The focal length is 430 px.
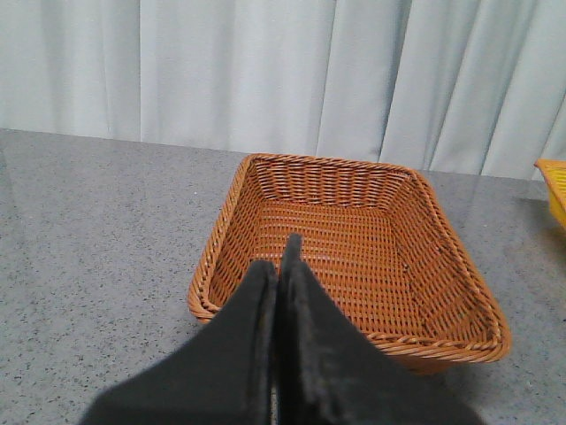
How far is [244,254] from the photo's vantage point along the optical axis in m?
0.458

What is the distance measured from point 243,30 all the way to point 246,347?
2.269ft

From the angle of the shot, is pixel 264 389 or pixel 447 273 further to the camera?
pixel 447 273

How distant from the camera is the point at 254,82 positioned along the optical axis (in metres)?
0.738

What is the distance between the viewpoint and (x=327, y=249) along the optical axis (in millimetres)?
501

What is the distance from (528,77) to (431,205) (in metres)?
0.374

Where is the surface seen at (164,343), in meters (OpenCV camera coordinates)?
(-0.101, 0.127, 0.368)

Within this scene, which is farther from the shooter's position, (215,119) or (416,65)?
(215,119)

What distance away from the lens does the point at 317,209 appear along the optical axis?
59.1 centimetres

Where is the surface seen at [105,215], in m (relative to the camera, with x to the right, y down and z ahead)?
(-0.223, 0.028, 0.546)

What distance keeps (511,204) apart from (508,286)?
0.246m

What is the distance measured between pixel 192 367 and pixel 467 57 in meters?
0.746

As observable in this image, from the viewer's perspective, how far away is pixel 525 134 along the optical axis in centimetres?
75.9

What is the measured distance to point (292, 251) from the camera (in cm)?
12.8

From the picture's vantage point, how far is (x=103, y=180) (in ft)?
2.084

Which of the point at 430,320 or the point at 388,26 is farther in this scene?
the point at 388,26

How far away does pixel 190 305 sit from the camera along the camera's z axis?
31.5cm

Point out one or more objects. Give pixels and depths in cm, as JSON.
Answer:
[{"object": "brown wicker basket", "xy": [442, 257], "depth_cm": 43.1}]
